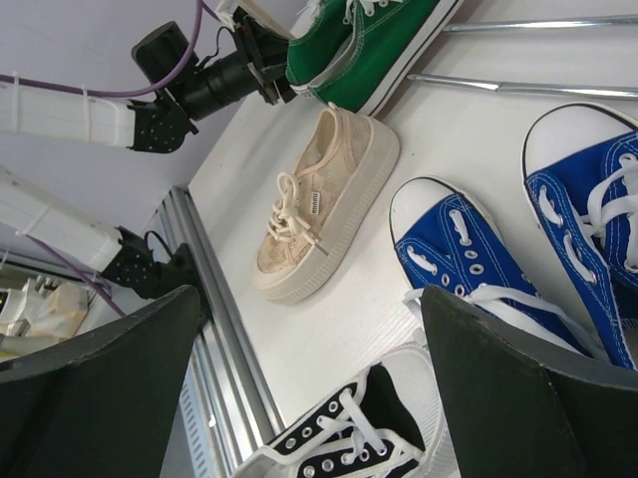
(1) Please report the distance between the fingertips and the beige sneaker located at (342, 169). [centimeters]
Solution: Around 28.4 cm
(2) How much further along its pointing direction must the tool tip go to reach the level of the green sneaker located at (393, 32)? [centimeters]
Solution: Around 35.4 cm
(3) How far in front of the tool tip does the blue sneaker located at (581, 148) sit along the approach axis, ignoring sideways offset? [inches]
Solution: Around 5.7 in
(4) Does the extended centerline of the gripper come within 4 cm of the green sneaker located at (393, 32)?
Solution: No
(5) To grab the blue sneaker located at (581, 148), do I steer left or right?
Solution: Right
